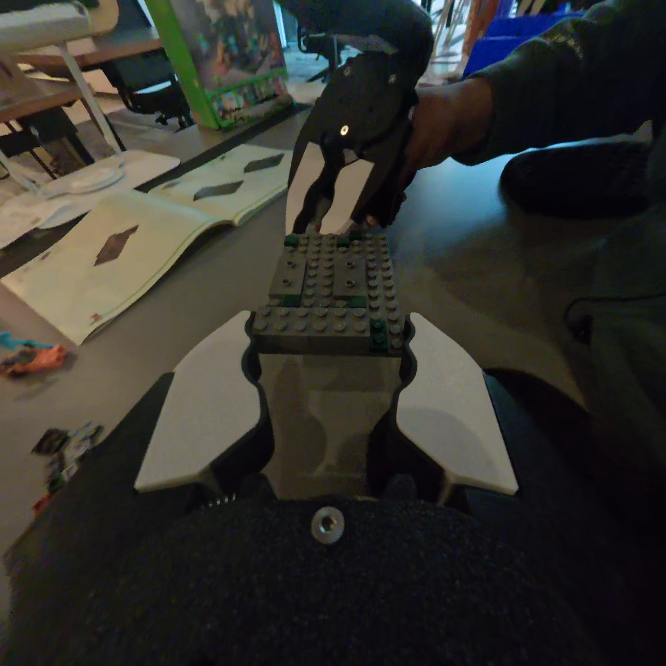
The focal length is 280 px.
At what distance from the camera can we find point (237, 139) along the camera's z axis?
51.1 cm

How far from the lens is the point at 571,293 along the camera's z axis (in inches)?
8.78

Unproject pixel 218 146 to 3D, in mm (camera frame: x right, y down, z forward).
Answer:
(-204, -332, 498)

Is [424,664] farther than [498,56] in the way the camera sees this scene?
No

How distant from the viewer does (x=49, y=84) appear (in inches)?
49.91

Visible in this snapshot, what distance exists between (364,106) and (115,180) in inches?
16.95

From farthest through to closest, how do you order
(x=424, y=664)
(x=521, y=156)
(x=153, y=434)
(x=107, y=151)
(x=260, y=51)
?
(x=107, y=151), (x=260, y=51), (x=521, y=156), (x=153, y=434), (x=424, y=664)

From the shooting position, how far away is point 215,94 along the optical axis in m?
0.506

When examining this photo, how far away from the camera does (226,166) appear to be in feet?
1.411

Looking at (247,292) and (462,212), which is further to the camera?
(462,212)

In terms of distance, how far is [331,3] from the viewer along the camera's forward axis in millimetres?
138

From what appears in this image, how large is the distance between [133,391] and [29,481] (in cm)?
7.1

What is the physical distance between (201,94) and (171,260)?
0.426 meters

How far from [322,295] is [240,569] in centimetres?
10.9

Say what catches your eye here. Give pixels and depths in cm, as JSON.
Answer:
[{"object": "grey plate", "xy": [330, 288], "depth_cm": 14.3}]

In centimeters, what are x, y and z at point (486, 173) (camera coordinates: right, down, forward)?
(19.3, -20.0, 35.1)

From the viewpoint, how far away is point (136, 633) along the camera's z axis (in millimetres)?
38

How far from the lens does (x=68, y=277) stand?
0.955 ft
